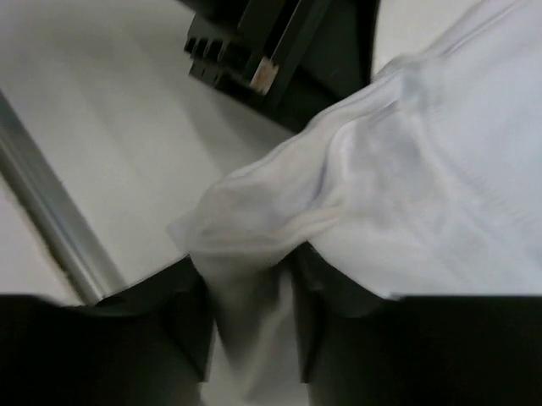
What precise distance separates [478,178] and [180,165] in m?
0.170

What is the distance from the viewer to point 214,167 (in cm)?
20.4

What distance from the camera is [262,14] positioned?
111 mm

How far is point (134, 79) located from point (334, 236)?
0.160 metres

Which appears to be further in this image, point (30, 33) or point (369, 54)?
point (30, 33)

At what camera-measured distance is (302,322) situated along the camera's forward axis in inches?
4.03

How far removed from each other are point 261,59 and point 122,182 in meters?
0.139

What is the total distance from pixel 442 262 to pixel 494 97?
0.093 m

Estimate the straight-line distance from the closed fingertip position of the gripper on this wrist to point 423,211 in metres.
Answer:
0.088

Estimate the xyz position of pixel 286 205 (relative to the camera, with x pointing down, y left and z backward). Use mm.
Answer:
(-1, -7, -145)

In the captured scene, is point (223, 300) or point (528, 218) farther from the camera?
point (528, 218)

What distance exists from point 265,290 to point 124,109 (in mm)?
154

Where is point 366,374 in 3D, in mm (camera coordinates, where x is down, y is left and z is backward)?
(25, -14, -49)

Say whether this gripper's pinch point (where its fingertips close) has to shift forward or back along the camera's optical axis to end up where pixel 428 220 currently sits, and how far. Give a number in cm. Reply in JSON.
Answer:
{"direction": "forward", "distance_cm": 2.1}

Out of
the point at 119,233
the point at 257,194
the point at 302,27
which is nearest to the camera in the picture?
the point at 302,27

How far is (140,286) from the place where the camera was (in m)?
0.088

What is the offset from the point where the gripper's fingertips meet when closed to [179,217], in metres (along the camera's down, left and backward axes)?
(-0.010, 0.051, -0.058)

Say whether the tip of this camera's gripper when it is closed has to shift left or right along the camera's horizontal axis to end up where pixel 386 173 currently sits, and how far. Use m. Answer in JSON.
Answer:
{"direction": "right", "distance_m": 0.065}

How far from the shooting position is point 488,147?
17.5cm

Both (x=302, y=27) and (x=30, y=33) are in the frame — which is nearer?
(x=302, y=27)

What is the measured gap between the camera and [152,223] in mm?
210

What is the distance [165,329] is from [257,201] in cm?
7.9

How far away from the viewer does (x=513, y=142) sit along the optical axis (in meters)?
0.176

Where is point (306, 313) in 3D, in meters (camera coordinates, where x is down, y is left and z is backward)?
(0.029, -0.010, -0.092)

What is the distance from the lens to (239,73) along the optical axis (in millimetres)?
114

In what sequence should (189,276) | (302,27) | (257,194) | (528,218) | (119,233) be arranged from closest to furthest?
(189,276) < (302,27) < (257,194) < (528,218) < (119,233)

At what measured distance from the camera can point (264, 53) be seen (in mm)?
116
